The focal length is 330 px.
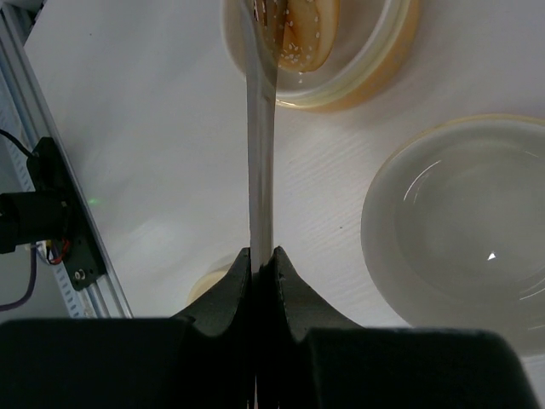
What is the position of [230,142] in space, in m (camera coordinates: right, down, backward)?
(-0.036, -0.055, -0.284)

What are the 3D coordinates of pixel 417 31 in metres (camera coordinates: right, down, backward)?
(0.088, -0.107, -0.200)

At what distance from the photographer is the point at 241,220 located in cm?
28.7

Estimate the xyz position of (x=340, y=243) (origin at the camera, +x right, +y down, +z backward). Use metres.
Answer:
(0.049, 0.026, -0.243)

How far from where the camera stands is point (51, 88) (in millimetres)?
425

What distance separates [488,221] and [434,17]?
123 millimetres

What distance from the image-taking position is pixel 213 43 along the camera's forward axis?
28.1 centimetres

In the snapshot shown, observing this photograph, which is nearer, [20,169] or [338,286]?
[338,286]

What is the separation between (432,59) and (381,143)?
0.057 m

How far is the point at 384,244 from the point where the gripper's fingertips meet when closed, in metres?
0.076

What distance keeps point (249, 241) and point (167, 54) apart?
0.626ft

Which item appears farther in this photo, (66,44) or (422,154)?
(66,44)

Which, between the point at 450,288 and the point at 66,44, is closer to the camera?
the point at 450,288

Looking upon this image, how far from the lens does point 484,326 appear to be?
0.171 meters

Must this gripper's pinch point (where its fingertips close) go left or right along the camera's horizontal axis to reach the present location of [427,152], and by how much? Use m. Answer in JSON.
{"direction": "right", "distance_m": 0.086}

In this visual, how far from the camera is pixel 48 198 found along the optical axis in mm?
398

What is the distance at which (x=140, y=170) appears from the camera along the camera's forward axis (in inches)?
13.73

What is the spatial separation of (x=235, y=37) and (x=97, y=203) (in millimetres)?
280

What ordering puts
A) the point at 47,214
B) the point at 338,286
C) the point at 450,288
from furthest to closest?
the point at 47,214, the point at 338,286, the point at 450,288

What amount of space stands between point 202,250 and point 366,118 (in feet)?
0.620

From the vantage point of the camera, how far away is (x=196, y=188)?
31.1 cm

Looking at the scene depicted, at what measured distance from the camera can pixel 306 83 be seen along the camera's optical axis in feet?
0.750

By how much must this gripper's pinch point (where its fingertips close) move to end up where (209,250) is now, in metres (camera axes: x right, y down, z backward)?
(-0.054, 0.020, -0.162)

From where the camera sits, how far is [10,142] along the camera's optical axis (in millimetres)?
491

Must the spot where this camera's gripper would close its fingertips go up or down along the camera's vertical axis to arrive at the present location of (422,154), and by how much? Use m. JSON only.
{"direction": "up", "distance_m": 0.048}

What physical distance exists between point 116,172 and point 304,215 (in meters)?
0.235

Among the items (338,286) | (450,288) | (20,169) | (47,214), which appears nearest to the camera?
(450,288)
